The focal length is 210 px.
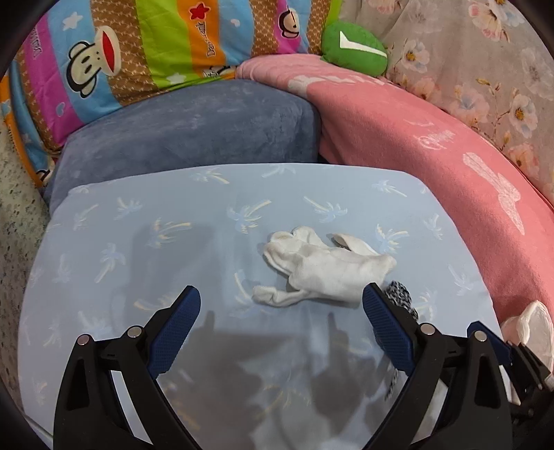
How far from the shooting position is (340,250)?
0.177 metres

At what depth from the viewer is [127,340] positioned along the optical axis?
0.187 feet

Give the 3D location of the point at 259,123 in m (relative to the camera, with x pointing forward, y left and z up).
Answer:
(0.457, 0.052, 0.242)

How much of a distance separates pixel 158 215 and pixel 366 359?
257mm

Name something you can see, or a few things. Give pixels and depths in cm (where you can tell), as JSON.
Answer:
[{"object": "white-lined bin", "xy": [533, 329]}, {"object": "blue-grey cushion", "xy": [190, 128], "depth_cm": 38.0}, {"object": "light blue palm-print table cover", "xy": [139, 242], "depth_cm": 19.2}, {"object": "crumpled white sock", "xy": [322, 267], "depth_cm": 16.0}, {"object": "striped monkey-print pillow", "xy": [139, 52]}]

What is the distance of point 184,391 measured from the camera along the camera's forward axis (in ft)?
0.371

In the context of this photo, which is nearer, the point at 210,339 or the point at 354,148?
the point at 210,339

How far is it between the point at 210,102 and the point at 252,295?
535 mm

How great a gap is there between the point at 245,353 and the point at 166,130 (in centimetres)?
42.8

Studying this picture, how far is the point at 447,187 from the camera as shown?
30.5cm

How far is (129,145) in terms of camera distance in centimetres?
31.6

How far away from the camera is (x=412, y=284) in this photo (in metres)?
0.189

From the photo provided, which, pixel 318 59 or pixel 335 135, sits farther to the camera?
pixel 318 59

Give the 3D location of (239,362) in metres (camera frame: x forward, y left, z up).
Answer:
(0.136, 0.032, -0.103)

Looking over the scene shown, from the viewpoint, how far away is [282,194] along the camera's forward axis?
0.824ft

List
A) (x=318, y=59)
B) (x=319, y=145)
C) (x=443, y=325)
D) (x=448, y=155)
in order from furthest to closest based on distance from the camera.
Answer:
1. (x=318, y=59)
2. (x=319, y=145)
3. (x=448, y=155)
4. (x=443, y=325)

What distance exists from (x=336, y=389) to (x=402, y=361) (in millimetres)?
98

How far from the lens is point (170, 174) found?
0.264 metres
